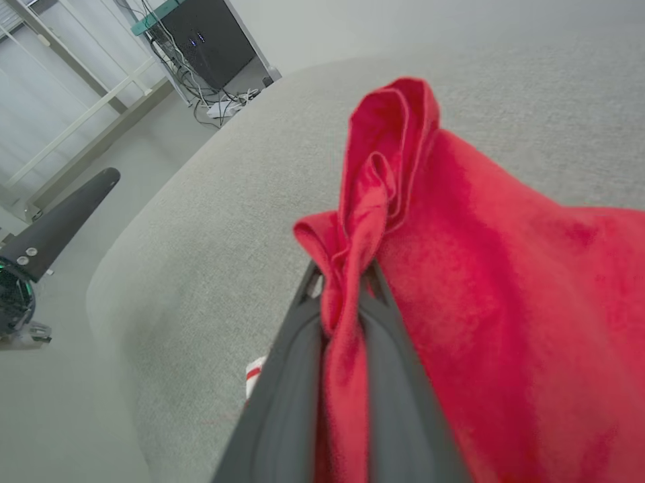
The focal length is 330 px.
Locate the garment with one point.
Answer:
[354,221]

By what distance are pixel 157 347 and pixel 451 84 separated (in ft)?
1.109

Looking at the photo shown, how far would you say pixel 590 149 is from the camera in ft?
0.575

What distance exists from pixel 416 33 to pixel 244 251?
2.051 feet

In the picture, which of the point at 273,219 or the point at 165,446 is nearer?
the point at 165,446

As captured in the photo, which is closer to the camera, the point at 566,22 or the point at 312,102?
the point at 312,102

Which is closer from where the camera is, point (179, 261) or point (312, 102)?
point (179, 261)

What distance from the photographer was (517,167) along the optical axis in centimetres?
19.2

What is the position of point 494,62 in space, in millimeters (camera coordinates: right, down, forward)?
(159, -166, 287)

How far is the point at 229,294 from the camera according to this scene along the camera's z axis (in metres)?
0.254

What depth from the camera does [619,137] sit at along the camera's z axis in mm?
171

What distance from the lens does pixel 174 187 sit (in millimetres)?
444

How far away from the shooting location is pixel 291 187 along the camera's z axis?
0.298m

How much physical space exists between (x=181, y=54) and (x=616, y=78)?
178.6cm

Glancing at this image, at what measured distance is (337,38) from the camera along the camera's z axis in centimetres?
77.9

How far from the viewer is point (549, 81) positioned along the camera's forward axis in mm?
232

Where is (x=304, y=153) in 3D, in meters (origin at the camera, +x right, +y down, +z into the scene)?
(-0.018, -0.087, 0.326)

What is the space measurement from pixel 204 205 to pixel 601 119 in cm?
34.9
